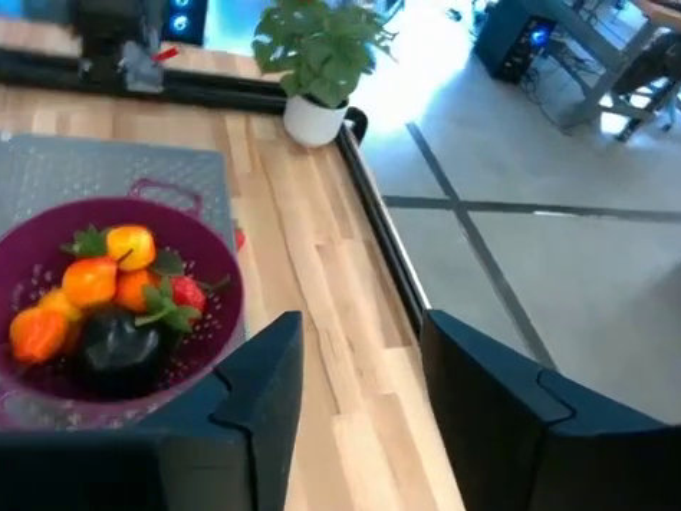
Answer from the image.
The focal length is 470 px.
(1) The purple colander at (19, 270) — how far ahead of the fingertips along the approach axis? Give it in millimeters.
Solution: Approx. 171 mm.
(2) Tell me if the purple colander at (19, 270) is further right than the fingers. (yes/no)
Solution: no
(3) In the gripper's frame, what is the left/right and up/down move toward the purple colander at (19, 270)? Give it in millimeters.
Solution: The gripper should go 203 mm left and 55 mm down.
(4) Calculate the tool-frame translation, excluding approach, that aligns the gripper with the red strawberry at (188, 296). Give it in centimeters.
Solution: The sideways and vertical offset from the gripper's axis to the red strawberry at (188, 296) is 9.6 cm left and 6.8 cm down.
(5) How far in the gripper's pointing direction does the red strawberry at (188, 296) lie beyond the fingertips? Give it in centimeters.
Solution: 16.3 cm ahead.
